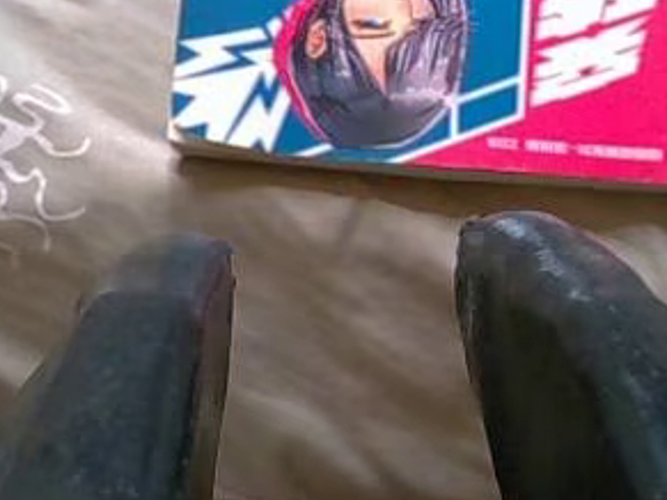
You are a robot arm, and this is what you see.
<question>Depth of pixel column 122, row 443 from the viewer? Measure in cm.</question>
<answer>Looks like 5.9 centimeters.</answer>
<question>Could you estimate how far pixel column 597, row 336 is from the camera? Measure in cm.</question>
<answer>I'd estimate 7.1 centimeters.</answer>
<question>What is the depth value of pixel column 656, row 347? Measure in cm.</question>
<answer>Depth: 6.9 centimeters.</answer>
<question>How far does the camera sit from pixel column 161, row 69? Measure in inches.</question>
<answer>That's 10.1 inches.</answer>
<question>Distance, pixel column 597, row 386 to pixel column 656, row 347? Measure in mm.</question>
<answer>Approximately 6 millimeters.</answer>
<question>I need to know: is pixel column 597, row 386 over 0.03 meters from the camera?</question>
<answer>yes</answer>
